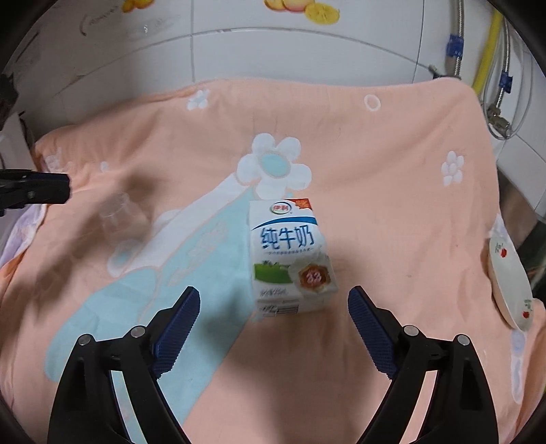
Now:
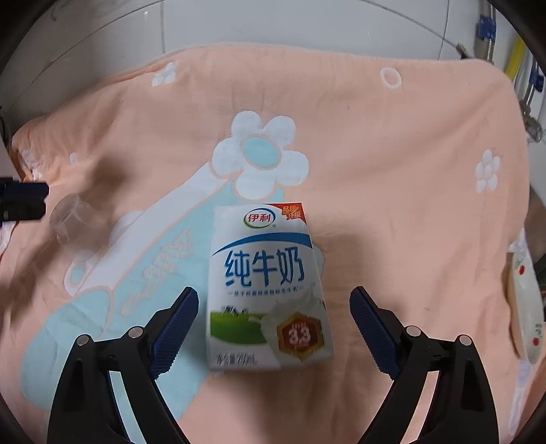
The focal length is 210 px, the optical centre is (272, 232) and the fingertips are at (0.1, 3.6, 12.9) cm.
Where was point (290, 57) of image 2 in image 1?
[296, 91]
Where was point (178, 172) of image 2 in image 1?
[209, 180]
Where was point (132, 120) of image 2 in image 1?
[169, 136]
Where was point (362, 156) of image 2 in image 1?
[351, 166]
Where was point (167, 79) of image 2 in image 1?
[200, 104]
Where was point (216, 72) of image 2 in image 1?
[240, 102]
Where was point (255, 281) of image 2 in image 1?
[281, 246]
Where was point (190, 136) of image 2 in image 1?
[219, 152]
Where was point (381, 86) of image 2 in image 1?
[365, 110]
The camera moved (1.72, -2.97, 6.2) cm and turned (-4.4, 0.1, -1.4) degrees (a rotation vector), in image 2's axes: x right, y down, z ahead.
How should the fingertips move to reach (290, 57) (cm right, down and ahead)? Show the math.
In image 1: (296, 91)
Lens distortion: too large to triangulate
Depth by eye: about 15.2 cm
Right of the camera: about 1.8 cm
Down from the camera: about -17.0 cm
Offset = (right, down, depth) - fingertips = (1.8, -17.0, 15.2) - (0.1, 3.6, 12.9) = (1.7, -20.6, 2.3) cm
Would closing now pinch that exact spot? no
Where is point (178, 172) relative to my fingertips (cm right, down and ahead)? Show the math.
In image 1: (209, 180)
Lens distortion: too large to triangulate
Depth by eye: about 21.5 cm
Right of the camera: about -10.6 cm
Down from the camera: about -6.7 cm
Offset = (right, down, depth) - fingertips = (-10.6, -6.7, 21.5) - (0.1, 3.6, 12.9) = (-10.7, -10.3, 8.6) cm
Would closing now pinch that exact spot? no
